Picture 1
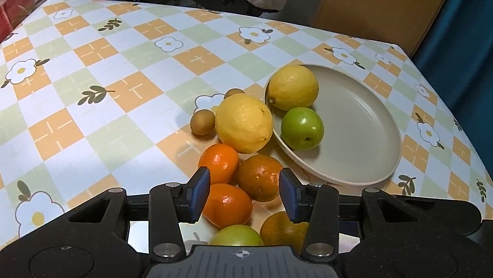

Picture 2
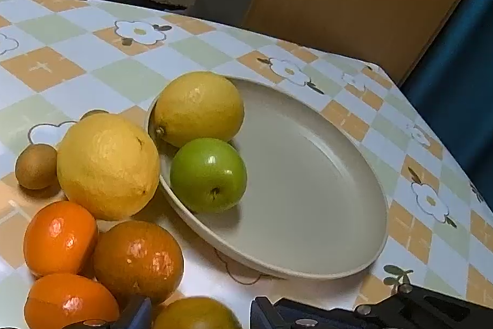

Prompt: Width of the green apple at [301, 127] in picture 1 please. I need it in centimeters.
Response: 5 cm.

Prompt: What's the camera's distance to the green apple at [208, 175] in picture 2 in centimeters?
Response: 23 cm.

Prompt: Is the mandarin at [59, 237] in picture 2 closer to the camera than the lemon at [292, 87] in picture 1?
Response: Yes.

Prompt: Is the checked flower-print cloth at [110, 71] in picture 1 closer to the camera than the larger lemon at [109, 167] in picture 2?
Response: No.

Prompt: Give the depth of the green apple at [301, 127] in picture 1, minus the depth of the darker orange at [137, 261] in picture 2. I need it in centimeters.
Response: 8 cm.

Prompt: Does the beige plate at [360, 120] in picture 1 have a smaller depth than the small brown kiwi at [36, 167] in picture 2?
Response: No.

